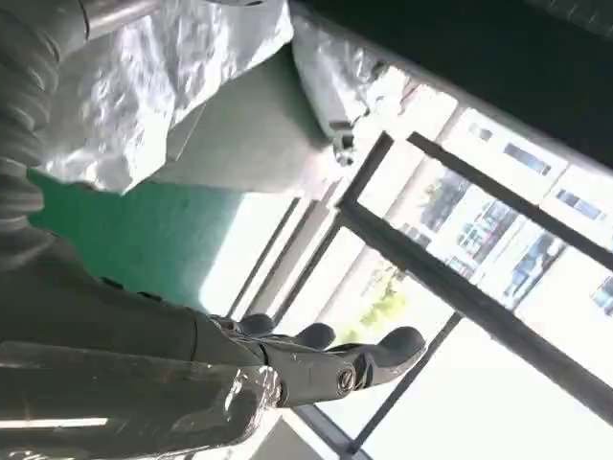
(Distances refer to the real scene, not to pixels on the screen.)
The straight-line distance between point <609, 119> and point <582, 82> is 22 millimeters.
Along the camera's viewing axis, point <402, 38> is 240 millimeters out.
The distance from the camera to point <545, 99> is 206 millimeters.
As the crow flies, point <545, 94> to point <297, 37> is 250 millimeters.
